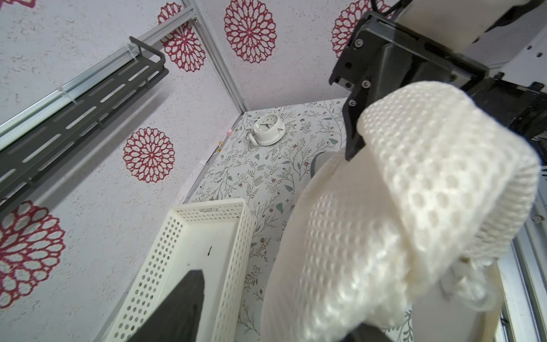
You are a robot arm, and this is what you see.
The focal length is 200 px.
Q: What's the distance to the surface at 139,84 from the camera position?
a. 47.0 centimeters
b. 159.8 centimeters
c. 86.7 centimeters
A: a
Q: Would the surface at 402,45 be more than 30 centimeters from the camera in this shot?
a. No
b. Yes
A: a
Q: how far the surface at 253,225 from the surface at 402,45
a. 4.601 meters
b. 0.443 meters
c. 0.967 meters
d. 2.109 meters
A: b
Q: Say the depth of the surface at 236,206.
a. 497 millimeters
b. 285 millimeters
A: a
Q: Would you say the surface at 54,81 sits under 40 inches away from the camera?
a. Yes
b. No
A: a
